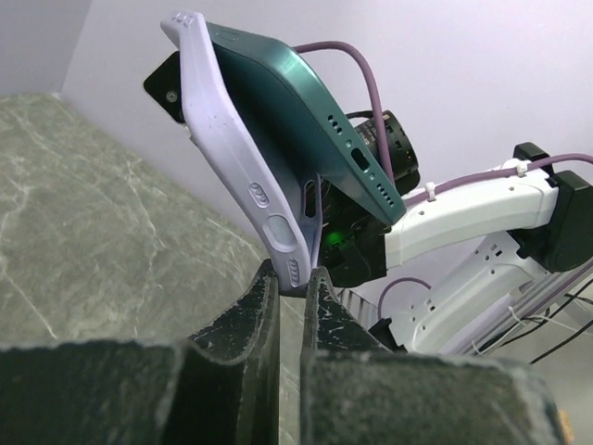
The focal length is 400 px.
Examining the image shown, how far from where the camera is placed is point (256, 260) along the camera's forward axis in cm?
74.7

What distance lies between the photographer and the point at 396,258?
1.219 ft

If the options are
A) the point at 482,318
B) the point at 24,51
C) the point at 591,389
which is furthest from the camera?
the point at 591,389

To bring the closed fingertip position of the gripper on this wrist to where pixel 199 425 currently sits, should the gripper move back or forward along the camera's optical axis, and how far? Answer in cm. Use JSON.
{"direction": "back", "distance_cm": 10.0}

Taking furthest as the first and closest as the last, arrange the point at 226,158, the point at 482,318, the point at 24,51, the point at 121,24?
the point at 482,318, the point at 121,24, the point at 24,51, the point at 226,158

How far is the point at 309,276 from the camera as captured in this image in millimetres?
120

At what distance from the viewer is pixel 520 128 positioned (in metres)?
0.696

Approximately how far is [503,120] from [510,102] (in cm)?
3.1

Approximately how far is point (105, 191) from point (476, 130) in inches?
25.46

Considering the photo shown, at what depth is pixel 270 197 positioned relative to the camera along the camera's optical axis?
10.5 cm

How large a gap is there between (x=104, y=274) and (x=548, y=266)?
0.536 meters

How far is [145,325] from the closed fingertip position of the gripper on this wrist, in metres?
0.418

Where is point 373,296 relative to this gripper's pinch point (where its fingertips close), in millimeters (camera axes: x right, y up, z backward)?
(167, -141, -708)

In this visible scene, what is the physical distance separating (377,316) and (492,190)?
51.7 centimetres

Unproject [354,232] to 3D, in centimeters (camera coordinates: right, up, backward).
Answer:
(5.1, -0.8, -34.6)

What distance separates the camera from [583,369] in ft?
3.079

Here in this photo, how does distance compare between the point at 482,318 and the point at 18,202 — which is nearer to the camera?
the point at 18,202

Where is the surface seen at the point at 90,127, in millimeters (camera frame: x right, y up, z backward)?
(-393, 181, -779)

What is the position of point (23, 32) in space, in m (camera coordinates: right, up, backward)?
(-0.440, 0.306, -0.662)

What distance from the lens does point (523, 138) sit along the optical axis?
0.701m

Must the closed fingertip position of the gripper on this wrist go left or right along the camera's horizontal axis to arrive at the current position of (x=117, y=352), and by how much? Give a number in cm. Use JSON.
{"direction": "left", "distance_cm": 1.6}

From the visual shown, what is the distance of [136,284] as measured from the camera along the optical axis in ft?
1.807

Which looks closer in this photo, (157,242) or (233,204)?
(157,242)

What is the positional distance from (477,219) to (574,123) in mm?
471

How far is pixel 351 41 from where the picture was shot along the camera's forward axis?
0.675 metres

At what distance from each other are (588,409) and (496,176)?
3.144 feet

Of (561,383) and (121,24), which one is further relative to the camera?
(561,383)
